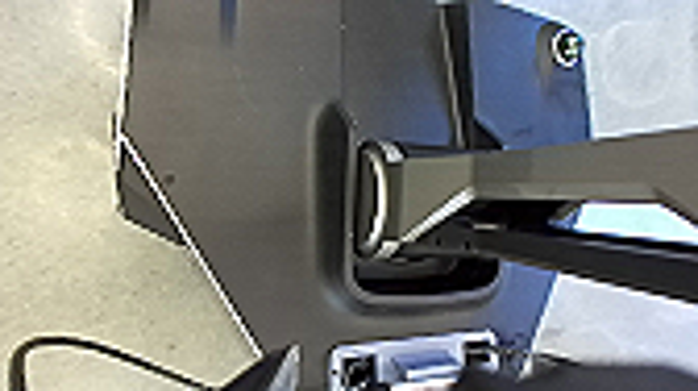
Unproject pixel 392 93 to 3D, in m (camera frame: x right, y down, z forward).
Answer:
(0.060, -0.140, 0.515)

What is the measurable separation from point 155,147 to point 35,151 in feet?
1.234

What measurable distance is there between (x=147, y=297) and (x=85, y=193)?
0.200 metres

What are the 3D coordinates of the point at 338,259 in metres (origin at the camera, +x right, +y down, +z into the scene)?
(-0.011, 0.069, 0.406)

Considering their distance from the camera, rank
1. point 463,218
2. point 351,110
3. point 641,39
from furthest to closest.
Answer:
point 641,39
point 351,110
point 463,218

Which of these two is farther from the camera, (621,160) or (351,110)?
(351,110)

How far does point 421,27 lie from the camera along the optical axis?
1.819 ft

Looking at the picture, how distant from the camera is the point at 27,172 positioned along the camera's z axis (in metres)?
0.592

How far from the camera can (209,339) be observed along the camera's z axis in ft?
2.217

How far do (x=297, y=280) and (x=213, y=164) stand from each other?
0.489ft

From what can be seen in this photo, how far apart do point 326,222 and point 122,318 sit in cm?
46.0

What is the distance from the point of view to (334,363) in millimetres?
399

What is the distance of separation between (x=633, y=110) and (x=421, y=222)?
3.658 feet

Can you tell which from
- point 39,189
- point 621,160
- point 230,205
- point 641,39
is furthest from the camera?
point 641,39

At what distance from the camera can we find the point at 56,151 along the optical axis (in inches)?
23.58

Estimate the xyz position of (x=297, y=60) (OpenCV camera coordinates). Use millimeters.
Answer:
(-59, -154, 429)

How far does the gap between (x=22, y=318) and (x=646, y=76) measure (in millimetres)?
1568

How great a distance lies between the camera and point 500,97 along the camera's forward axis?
1.770 ft

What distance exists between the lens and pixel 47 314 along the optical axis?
0.600 meters

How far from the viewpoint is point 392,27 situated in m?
0.536

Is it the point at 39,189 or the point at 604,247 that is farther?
the point at 39,189

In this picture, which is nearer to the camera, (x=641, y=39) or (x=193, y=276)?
(x=193, y=276)

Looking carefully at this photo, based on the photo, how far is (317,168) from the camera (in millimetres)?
416
